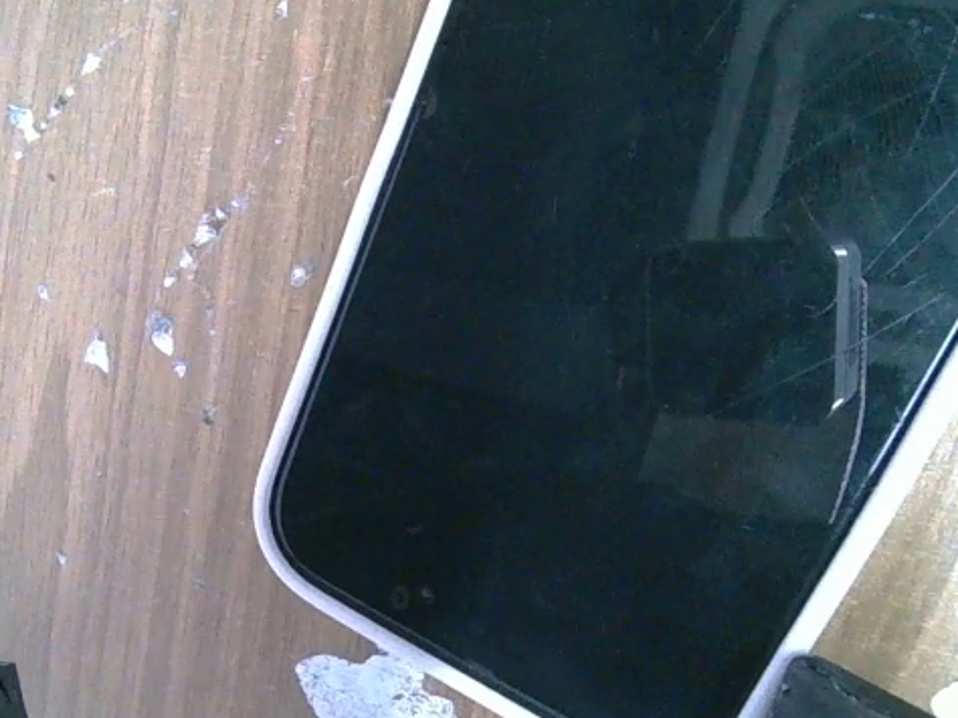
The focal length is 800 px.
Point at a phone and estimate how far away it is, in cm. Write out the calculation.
Location: (684, 241)
Edges: (360, 193), (953, 409)
Size in the image = sqrt((953 - 360)**2 + (409 - 193)**2) = 631 px
Physical size ~ 8.1 cm
Depth = focal length * physical size / size in the image = 800 * 8.1 / 631 = 10.3 cm
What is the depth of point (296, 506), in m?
0.125
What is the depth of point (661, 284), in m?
0.099
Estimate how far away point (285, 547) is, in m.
0.126
